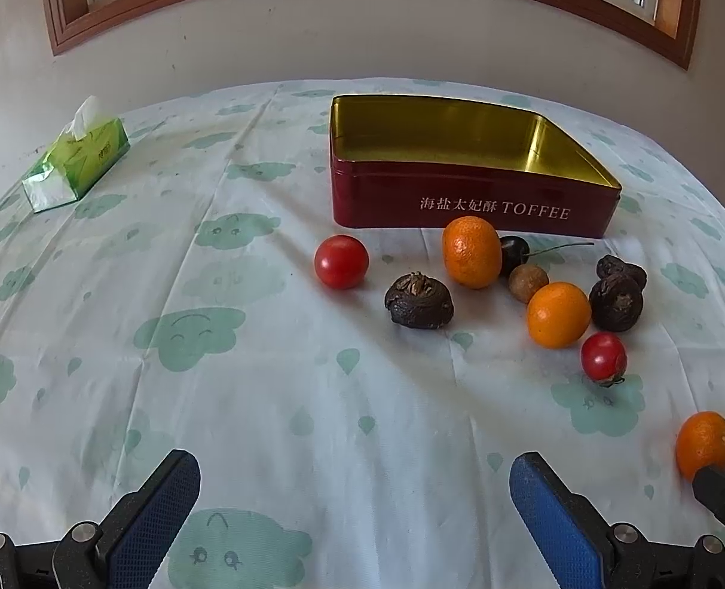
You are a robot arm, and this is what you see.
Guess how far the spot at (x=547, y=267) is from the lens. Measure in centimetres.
Close to 23.6 cm.
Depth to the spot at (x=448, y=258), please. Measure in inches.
About 8.1 in from the camera.
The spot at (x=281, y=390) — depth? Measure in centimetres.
Approximately 16.9 cm.
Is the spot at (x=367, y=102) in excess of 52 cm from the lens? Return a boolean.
False
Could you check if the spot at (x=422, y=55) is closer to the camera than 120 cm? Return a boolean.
True
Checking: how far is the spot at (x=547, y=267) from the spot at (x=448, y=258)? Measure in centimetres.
It comes to 8.7 cm.
